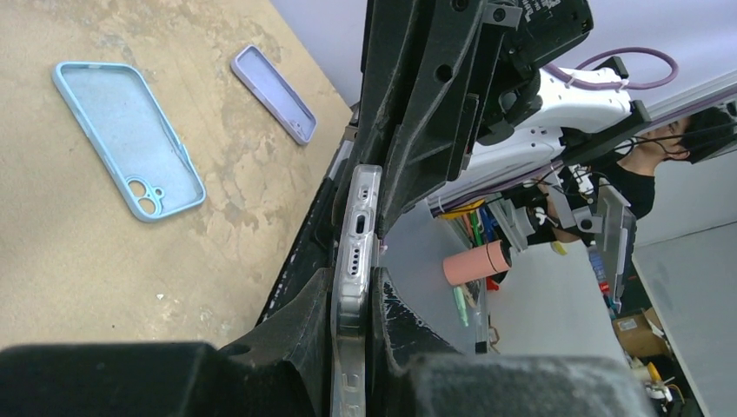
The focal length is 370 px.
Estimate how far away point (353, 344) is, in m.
0.112
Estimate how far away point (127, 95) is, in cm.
35.5
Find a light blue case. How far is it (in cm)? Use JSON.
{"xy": [103, 89], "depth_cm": 33.9}
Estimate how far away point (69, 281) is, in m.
0.269
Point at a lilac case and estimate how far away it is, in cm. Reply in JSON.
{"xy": [252, 67], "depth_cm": 53.1}
